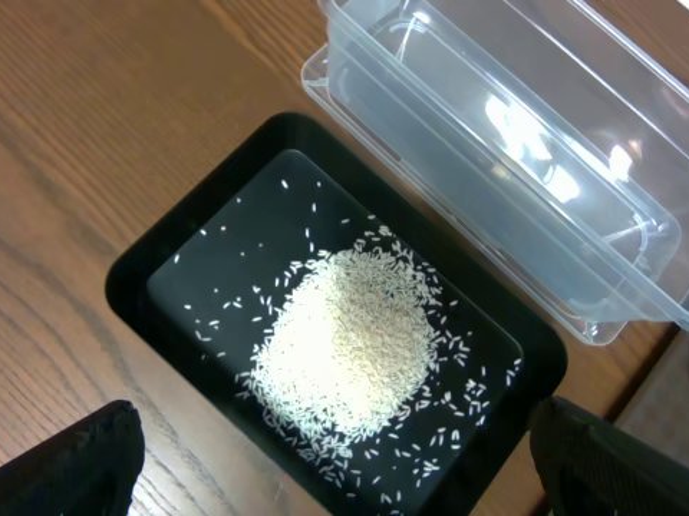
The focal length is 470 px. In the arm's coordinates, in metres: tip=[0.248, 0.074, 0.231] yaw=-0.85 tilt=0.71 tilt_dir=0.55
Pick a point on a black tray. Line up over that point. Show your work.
Black tray: at (290, 152)
Spot straight below the gripper: (281, 389)
Error right in the picture ≈ 0.000 m
Error up in the picture ≈ 0.179 m
Picture right, in the arm's axes = (cos(yaw), sin(yaw)) = (cos(-0.85), sin(-0.85)) = (0.660, -0.751)
Picture up, in the arm's axes = (-sin(yaw), cos(yaw)) = (0.751, 0.660)
Move = error right × picture right + error up × picture up = 0.000 × (0.660, -0.751) + 0.179 × (0.751, 0.660) = (0.134, 0.118) m
New position = tip + move = (0.248, 0.074) + (0.134, 0.118) = (0.382, 0.192) m
Distance to move = √(0.134² + 0.118²) = 0.179 m
Already lined up (within 0.02 m)? 0.179 ≥ 0.02, so no
